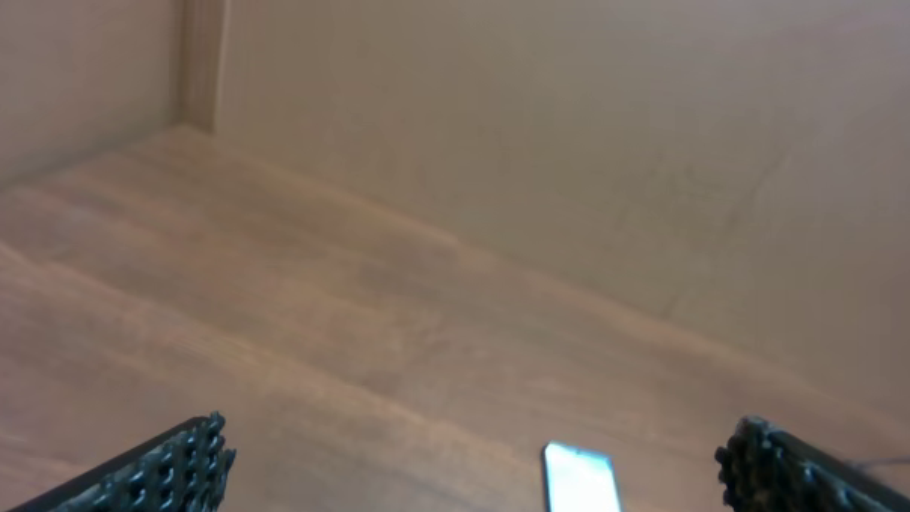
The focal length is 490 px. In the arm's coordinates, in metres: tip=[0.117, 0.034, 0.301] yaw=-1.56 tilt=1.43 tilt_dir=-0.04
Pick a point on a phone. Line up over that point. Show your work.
Phone: at (580, 475)
Spot straight below the gripper: below the picture
Error right in the picture ≈ 0.240 m
Error up in the picture ≈ 0.227 m
Picture right, in the arm's axes = (cos(yaw), sin(yaw)) = (cos(-1.56), sin(-1.56)) = (0.011, -1.000)
Picture up, in the arm's axes = (-sin(yaw), cos(yaw)) = (1.000, 0.011)
Move = error right × picture right + error up × picture up = 0.240 × (0.011, -1.000) + 0.227 × (1.000, 0.011) = (0.230, -0.238) m
Target = tip + move = (0.117, 0.034) + (0.230, -0.238) = (0.347, -0.204) m
Length of the move = √(0.230² + (-0.238)²) = 0.331 m
Lined up before the move (within 0.02 m)? 0.331 ≥ 0.02, so no
